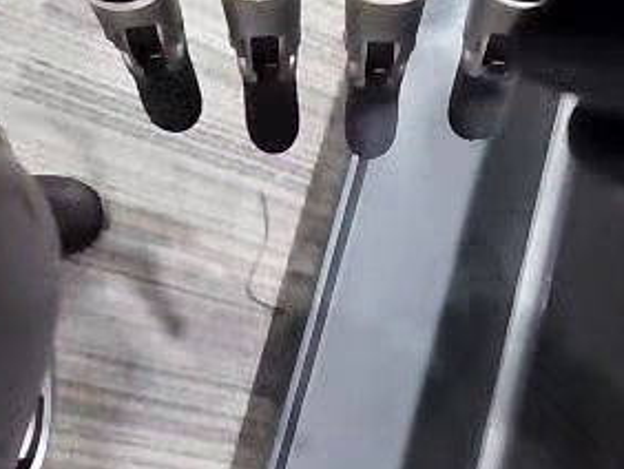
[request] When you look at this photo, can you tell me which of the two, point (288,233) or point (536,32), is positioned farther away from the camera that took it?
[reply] Point (288,233).
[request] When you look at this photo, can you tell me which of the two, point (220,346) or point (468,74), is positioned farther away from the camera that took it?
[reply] Point (220,346).
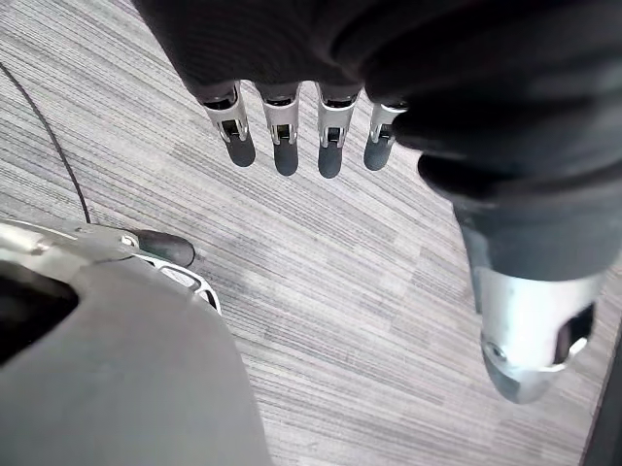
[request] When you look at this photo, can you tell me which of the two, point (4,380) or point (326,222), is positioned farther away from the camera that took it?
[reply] Point (326,222).
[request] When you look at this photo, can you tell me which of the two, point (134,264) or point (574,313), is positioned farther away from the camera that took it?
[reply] Point (134,264).
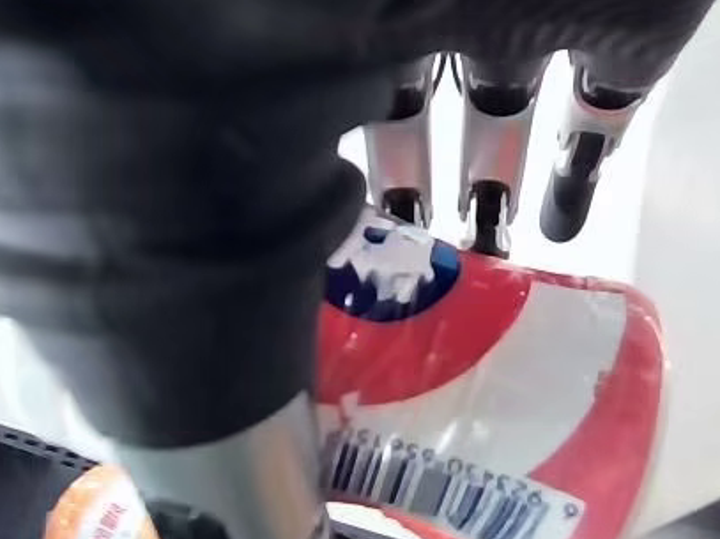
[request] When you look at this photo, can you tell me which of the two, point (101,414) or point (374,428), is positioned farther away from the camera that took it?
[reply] Point (374,428).
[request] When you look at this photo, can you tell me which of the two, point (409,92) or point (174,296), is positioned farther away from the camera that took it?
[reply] Point (409,92).
